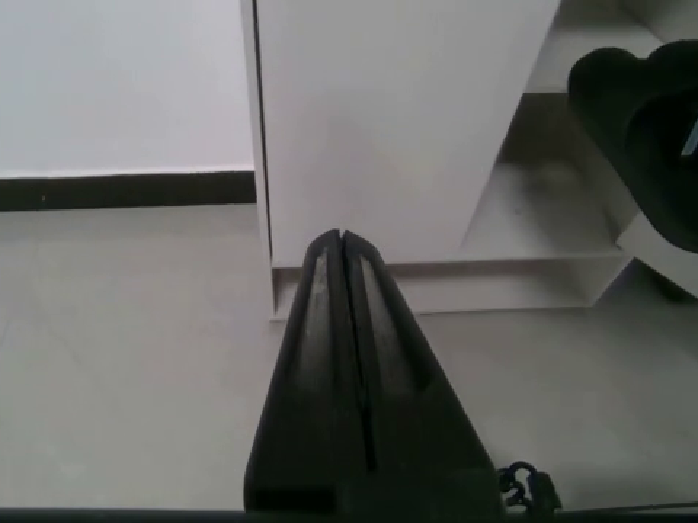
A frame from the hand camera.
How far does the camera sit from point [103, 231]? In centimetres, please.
Depth: 60.4 centimetres.
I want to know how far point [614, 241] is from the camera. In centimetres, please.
About 53.2 centimetres.
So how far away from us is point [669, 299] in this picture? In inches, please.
Roughly 25.6 inches.
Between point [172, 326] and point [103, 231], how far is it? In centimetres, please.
About 17.9 centimetres.
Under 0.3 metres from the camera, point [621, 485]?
nope
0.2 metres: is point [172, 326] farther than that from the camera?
yep
